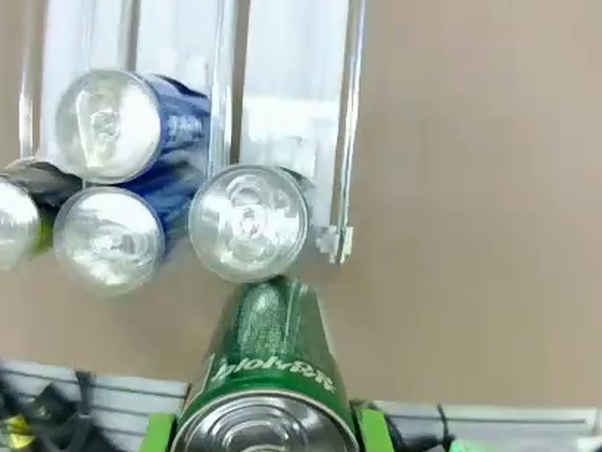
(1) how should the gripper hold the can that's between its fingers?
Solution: Squeeze just enough to stop it slipping, since the thin walls can dent.
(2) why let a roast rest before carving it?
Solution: Resting lets the juices settle back into the meat, so less runs out when you cut it.
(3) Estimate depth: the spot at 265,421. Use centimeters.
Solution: approx. 11.7 centimetres
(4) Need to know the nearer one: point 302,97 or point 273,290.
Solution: point 273,290
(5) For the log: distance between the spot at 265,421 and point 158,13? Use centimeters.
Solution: approx. 31.0 centimetres
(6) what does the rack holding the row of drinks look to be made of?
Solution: It looks like clear plastic.
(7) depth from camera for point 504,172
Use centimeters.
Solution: approx. 36.7 centimetres
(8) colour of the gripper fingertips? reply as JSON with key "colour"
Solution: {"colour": "bright green"}
